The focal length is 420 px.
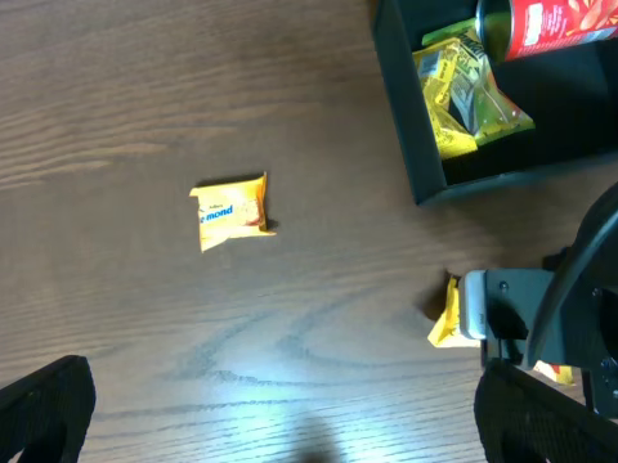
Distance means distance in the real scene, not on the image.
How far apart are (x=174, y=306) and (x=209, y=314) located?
35 millimetres

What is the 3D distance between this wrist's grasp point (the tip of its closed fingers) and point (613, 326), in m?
0.236

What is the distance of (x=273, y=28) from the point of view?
41.7 cm

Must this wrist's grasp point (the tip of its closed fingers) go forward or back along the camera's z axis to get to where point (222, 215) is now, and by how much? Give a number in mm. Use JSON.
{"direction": "forward", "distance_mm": 284}

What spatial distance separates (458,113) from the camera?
38.5 cm

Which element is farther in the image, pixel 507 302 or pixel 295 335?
pixel 295 335

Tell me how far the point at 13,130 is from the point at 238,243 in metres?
0.270

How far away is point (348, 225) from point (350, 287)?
58mm

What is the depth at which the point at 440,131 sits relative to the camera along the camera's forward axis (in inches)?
14.58

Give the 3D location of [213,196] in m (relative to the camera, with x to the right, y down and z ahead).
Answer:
(-0.089, -0.033, 0.383)

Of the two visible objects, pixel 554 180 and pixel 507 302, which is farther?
pixel 554 180

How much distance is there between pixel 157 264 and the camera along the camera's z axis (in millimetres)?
403

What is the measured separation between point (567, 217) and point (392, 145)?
17.2cm

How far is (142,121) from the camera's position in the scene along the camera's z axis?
1.358ft

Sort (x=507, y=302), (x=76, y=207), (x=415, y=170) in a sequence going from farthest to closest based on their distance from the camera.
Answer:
(x=76, y=207)
(x=415, y=170)
(x=507, y=302)

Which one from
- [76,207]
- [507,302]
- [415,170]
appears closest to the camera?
[507,302]

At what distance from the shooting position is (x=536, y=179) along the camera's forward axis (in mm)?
401

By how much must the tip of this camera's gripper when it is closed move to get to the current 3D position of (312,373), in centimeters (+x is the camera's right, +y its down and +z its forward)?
(1.0, 9.9, 29.7)

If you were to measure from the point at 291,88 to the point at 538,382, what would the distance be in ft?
1.236

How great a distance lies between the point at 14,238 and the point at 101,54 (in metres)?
0.211

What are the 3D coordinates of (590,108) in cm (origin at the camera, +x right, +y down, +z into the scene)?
(25.9, -11.4, 40.1)

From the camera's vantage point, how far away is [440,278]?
39.5 centimetres

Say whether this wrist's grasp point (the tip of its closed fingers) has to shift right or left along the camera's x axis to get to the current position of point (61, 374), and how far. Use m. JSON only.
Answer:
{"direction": "left", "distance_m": 0.042}

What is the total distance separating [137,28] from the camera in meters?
0.422

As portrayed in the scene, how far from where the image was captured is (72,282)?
15.88 inches

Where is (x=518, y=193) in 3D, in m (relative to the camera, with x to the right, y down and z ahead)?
(0.193, -0.035, 0.399)

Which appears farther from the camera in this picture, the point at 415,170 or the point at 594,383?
the point at 415,170
